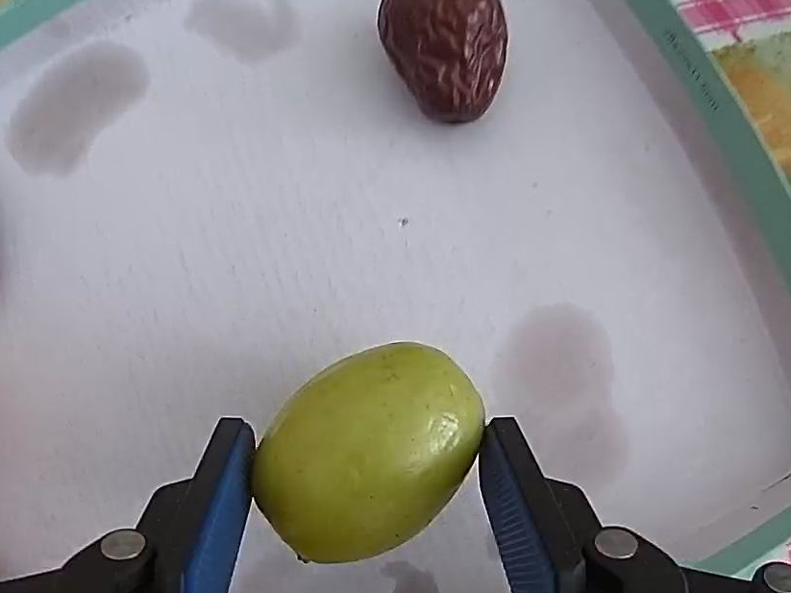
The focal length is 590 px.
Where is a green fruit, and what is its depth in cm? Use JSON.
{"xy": [368, 453], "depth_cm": 10.4}
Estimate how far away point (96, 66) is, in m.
0.184
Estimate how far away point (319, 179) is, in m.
0.161
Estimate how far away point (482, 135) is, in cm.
15.8
